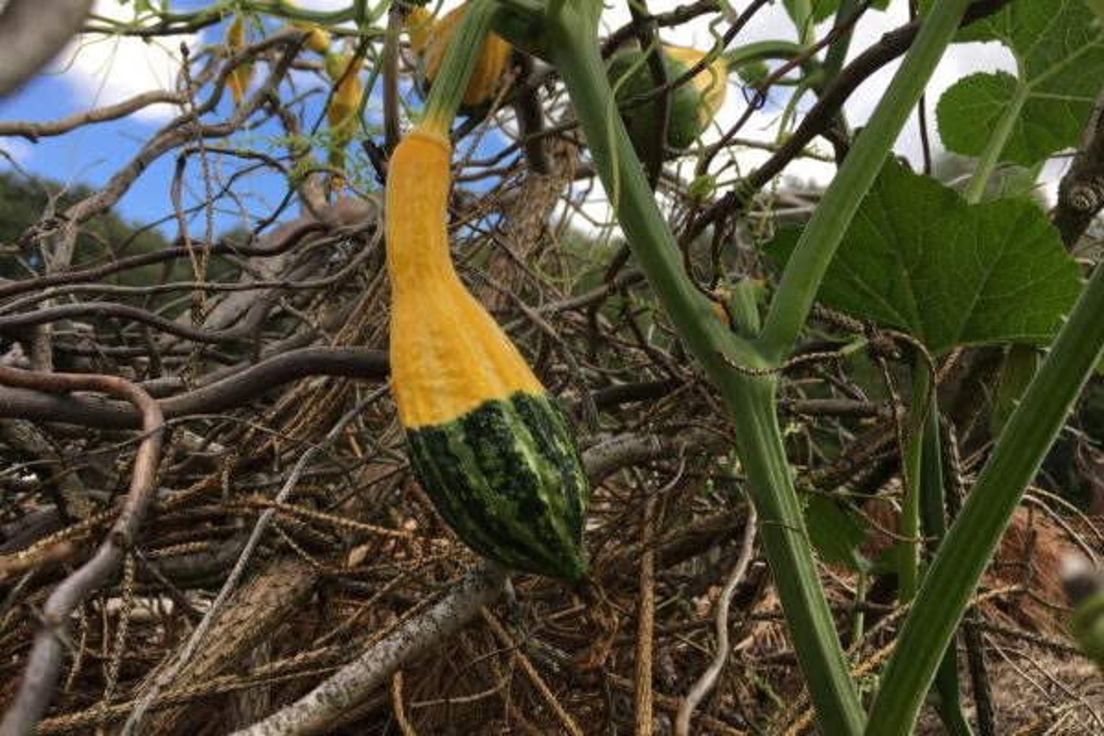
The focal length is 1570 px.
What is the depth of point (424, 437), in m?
0.54
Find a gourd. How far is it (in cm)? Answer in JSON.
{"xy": [473, 391], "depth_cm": 54.2}
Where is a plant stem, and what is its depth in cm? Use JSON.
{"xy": [913, 486], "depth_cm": 65.0}
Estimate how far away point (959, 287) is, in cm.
61.5
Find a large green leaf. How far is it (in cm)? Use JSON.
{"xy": [948, 264], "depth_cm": 61.0}
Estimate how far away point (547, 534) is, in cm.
54.7
